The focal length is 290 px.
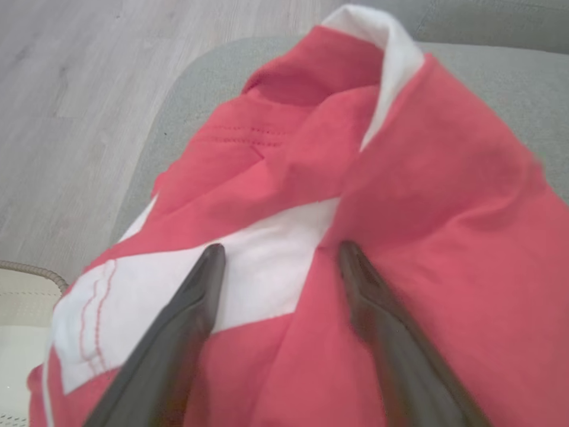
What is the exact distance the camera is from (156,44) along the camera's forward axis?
771mm

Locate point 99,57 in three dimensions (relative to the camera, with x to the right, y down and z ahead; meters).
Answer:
(-0.509, -0.429, 0.758)

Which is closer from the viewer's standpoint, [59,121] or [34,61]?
[59,121]

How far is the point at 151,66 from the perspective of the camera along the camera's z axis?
74.3 cm

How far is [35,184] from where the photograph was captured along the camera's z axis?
590mm

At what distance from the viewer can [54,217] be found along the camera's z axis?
55.2 centimetres

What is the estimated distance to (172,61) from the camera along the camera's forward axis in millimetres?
748

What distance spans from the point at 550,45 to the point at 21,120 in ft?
3.349

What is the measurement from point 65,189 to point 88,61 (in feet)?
1.314

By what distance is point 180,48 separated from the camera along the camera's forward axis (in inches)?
30.11

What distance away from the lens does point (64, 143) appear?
62.7 cm

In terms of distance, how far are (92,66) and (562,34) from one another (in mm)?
973

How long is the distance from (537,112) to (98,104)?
2.762ft

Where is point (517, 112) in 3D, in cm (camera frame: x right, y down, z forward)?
(15.7, -6.8, 19.1)

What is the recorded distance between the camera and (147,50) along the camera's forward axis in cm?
76.3

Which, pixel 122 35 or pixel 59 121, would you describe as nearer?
pixel 59 121
